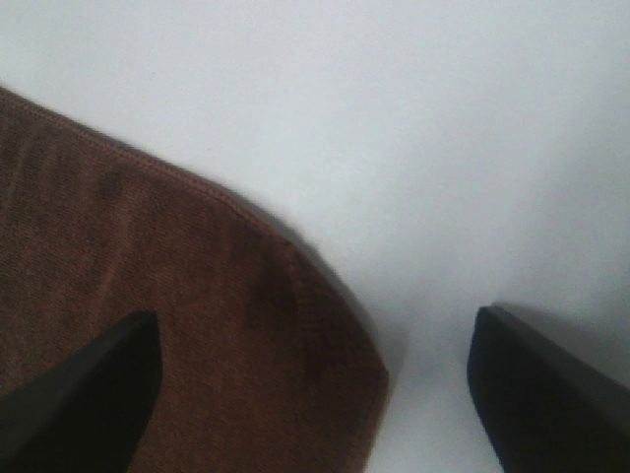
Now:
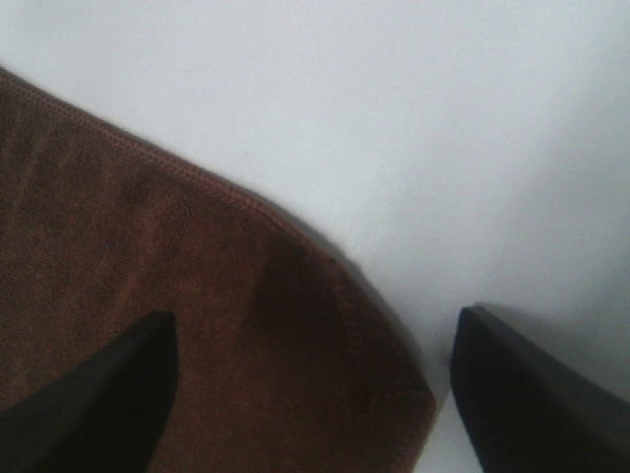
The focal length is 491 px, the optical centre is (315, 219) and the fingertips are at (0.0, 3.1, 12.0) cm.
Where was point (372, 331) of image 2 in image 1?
[324, 308]
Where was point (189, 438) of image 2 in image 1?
[169, 419]
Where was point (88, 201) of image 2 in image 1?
[69, 200]
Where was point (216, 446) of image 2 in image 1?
[193, 426]
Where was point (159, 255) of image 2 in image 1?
[134, 247]
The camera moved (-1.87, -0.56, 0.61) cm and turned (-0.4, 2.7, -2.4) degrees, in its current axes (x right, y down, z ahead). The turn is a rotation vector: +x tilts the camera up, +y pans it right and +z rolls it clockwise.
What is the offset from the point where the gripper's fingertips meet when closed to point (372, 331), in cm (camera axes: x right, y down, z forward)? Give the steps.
Same point in image 1: (324, 308)
Lens distortion: small
Corrected for the turn = (324, 308) rotated by (0.4, -2.7, 2.4) degrees = (297, 304)
Shift in x = 297 − 372 = -75 px
Pixels from centre = 297 − 315 = -18 px
Depth = (focal length × move right − pixels from centre × move ahead) ÷ shift = (491 × (-1.87) − (-18) × 0.61) ÷ (-75) = (-918.17 − (-10.98)) ÷ (-75) = -907.19 ÷ (-75) = 12.1 cm
Right of the camera = (x − centre x) × depth ÷ focal length = (372 − 315) × 12.1 ÷ 491 = 1.4 cm
Down from the camera = (y − centre y) × depth ÷ focal length = (331 − 219) × 12.1 ÷ 491 = 2.8 cm
From the fingertips = (right, down, depth) − fingertips = (1.4, 2.8, 12.1) − (0.0, 3.1, 12.0) = (1.4, -0.3, 0.1) cm
Between the fingers? yes
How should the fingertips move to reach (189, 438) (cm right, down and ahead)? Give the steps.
Same point in image 1: (169, 419)
Lens distortion: small
Corrected for the turn = (169, 419) rotated by (0.4, -2.7, 2.4) degrees = (136, 411)
Shift in x = 136 − 189 = -53 px
Pixels from centre = 136 − 315 = -179 px
Depth = (focal length × move right − pixels from centre × move ahead) ÷ shift = (491 × (-1.87) − (-179) × 0.61) ÷ (-53) = (-918.17 − (-109.19)) ÷ (-53) = -808.98 ÷ (-53) = 15.3 cm
Right of the camera = (x − centre x) × depth ÷ focal length = (189 − 315) × 15.3 ÷ 491 = -3.9 cm
Down from the camera = (y − centre y) × depth ÷ focal length = (438 − 219) × 15.3 ÷ 491 = 6.8 cm
From the fingertips = (right, down, depth) − fingertips = (-3.9, 6.8, 15.3) − (0.0, 3.1, 12.0) = (-3.9, 3.7, 3.3) cm
Between the fingers? no
